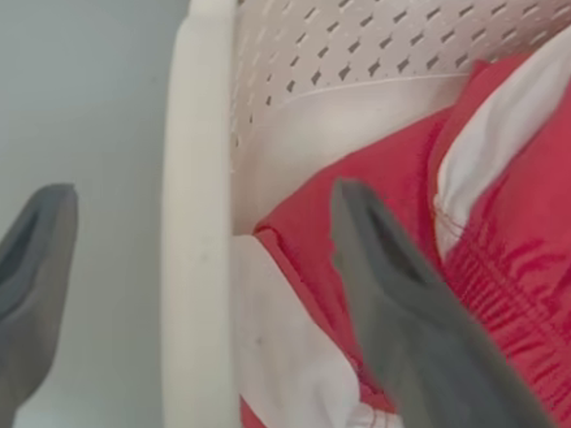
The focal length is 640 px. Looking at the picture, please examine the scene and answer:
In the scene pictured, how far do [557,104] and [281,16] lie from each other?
0.086 meters

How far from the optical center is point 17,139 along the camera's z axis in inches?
9.83

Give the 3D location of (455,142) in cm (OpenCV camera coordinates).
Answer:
(5.6, -2.4, 21.9)

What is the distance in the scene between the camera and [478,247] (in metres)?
0.199

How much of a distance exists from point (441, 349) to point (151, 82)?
0.210 metres

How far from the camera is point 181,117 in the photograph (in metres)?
0.100

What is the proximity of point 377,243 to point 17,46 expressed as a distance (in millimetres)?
218

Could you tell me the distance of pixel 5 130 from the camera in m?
0.249

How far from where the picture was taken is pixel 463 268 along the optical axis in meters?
0.204

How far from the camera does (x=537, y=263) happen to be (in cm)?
18.9

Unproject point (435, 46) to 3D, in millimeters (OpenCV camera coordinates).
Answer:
(55, -62, 235)

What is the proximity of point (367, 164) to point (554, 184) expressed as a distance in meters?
0.068

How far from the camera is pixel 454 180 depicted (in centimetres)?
21.5

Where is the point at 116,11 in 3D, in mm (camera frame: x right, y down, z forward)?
(-74, -88, 263)

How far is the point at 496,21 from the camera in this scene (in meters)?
0.227

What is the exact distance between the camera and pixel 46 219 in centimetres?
9.0

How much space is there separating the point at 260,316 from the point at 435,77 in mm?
123

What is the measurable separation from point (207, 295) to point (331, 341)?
0.102 meters
